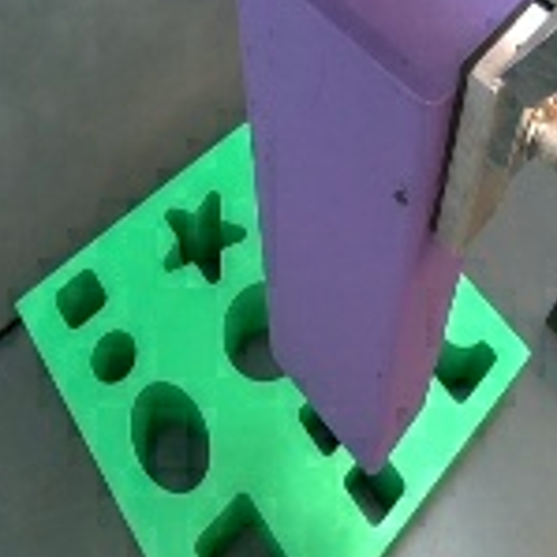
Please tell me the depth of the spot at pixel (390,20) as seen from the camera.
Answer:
The camera is 11.8 centimetres from the spot at pixel (390,20).
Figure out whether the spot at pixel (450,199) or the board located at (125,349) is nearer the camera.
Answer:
The nearer one is the spot at pixel (450,199).
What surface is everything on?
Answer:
It is on a plain dark grey surface.
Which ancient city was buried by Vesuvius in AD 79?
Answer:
Pompeii
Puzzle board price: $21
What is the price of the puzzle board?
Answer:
$21
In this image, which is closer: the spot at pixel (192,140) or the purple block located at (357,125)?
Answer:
It looks like the purple block located at (357,125) is nearer.
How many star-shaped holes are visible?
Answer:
Just one.
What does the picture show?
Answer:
A gripper holds a long purple object over a green board with cut-out holes of various shapes.
